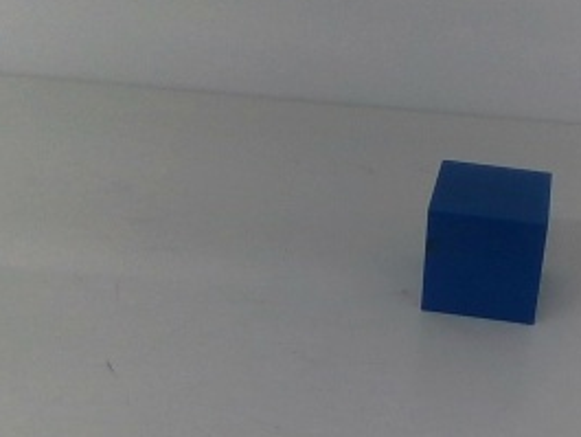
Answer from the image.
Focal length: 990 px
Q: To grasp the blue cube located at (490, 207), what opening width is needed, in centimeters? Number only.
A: 4.9
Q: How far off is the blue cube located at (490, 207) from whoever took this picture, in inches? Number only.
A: 16.7
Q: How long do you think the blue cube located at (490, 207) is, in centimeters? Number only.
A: 6.9
